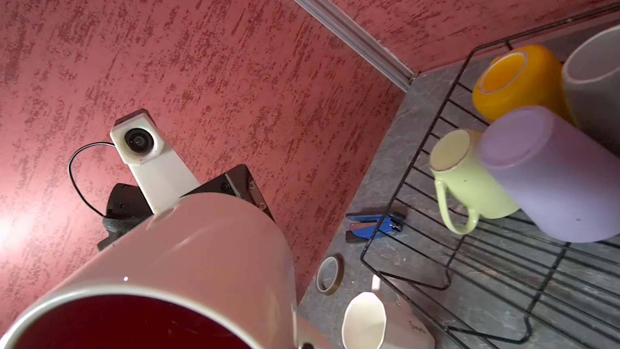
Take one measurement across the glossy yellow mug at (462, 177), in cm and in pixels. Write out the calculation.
Actual span: about 11.1 cm
Edges: (442, 138), (482, 216)
Span in the image = sqrt((482 - 442)^2 + (216 - 138)^2) = 88 px
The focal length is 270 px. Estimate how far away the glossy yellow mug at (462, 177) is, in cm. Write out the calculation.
Depth = focal length * actual span / span in the image = 270 * 11.1 / 88 = 34.1 cm
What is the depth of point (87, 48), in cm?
57.4
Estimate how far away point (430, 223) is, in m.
0.479
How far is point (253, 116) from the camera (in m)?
0.687
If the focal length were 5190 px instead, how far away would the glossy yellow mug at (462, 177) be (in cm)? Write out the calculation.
Depth = focal length * actual span / span in the image = 5190 * 11.1 / 88 = 654.6 cm
